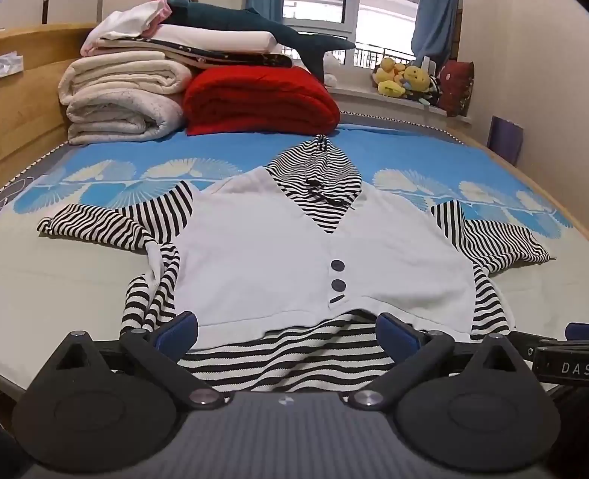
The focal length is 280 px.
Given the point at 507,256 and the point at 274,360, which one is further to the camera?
the point at 507,256

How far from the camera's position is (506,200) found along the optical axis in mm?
749

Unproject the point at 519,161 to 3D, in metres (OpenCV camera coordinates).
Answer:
(1.326, -0.469, 1.207)

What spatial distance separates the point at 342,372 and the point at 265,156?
0.66 m

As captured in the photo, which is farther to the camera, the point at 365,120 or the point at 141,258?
the point at 365,120

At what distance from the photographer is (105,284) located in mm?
356

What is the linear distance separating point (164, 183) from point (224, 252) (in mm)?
318

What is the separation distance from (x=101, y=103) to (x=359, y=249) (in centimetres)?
105.6

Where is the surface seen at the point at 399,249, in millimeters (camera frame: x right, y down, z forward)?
(185, 16, 469)

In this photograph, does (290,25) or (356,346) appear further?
(290,25)

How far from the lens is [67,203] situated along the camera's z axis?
526mm

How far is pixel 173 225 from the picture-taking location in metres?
0.48

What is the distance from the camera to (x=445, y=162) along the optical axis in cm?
95.4

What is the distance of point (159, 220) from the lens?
1.586 ft

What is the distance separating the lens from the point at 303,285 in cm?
39.8

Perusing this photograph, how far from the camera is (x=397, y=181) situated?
74.1cm

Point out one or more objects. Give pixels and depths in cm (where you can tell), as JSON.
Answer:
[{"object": "bed", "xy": [108, 260], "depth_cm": 39.9}, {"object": "beige wall", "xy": [540, 72]}, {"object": "window", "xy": [315, 11]}]

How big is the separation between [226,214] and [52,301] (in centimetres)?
36.2
